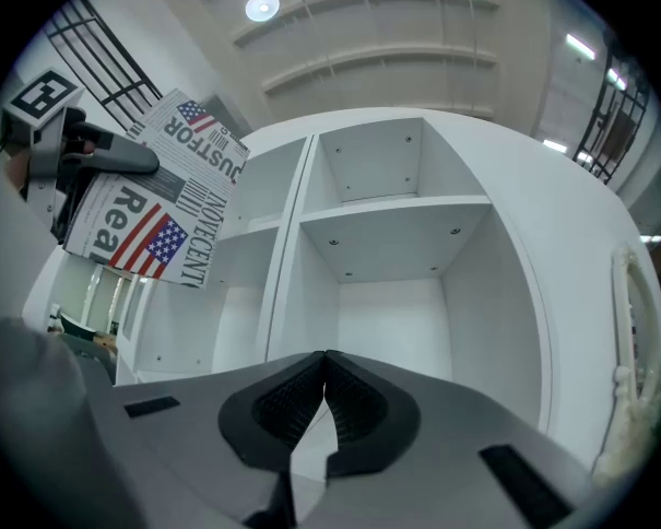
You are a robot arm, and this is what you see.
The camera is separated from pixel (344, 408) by 8 cm.
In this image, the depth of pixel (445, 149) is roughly 24 cm.
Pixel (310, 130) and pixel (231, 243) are 124 cm apart.
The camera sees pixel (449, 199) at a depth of 17 cm.
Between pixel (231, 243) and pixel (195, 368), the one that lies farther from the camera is pixel (195, 368).
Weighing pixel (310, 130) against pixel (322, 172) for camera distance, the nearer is pixel (322, 172).
